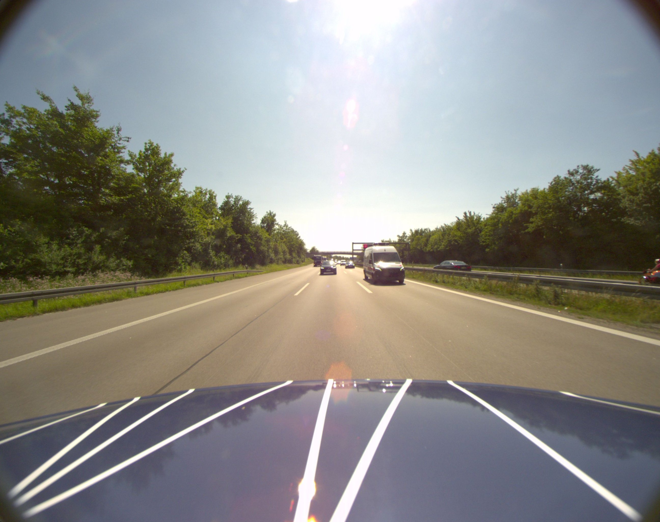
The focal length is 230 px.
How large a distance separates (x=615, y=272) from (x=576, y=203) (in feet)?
31.8

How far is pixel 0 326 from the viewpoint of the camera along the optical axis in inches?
272

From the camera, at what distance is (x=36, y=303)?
7.95m

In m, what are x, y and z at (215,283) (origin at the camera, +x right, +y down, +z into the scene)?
(-9.80, 1.64, 19.67)

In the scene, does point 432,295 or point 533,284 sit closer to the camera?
point 533,284

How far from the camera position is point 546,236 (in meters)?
29.9

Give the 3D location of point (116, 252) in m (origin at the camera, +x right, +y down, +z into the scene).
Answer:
(-14.49, -0.72, 15.64)

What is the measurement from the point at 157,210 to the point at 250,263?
20727 millimetres

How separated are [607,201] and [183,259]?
45002 millimetres

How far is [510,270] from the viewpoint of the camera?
33.2 meters

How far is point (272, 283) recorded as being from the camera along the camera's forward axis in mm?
18618

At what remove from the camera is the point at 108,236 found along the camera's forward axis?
15.1 meters

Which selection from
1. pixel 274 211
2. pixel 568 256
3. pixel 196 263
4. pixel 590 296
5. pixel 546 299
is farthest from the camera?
pixel 274 211

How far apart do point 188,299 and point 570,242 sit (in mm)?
40727

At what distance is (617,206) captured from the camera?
2343 centimetres

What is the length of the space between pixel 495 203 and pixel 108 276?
51443 mm

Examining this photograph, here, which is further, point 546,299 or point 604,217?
point 604,217

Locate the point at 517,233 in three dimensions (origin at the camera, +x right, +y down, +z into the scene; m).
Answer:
(29.87, -4.77, 37.15)

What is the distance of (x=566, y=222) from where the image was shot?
27.3 m

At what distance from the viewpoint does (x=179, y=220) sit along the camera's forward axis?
2111 cm

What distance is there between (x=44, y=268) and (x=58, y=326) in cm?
767

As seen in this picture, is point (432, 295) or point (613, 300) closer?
point (613, 300)

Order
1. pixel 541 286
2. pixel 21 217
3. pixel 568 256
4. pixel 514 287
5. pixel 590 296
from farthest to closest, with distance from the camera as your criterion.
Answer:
pixel 568 256, pixel 21 217, pixel 514 287, pixel 541 286, pixel 590 296
